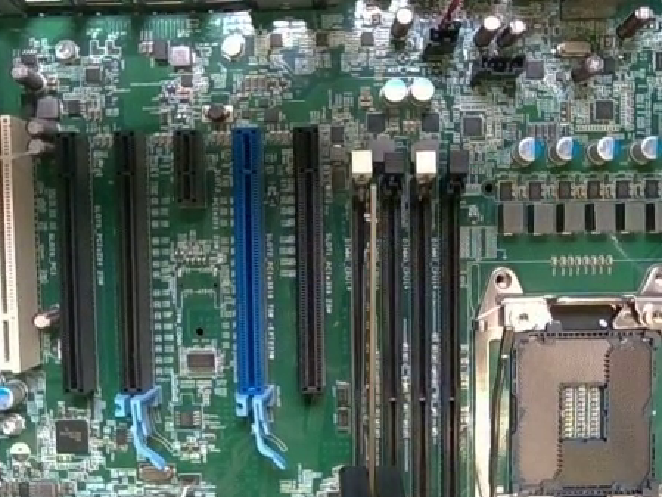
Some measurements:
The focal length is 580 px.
Where along the depth axis is the surface at column 502, row 319, counting from the camera, in cm? Reply in plain English.

The range from the camera to the surface at column 502, row 319 is 20.4 cm.

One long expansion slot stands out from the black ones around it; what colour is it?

The slot that stands out is blue.

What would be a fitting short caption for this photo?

Computer motherboard seen from above

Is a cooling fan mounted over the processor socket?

No, the socket is uncovered, with no fan on it.

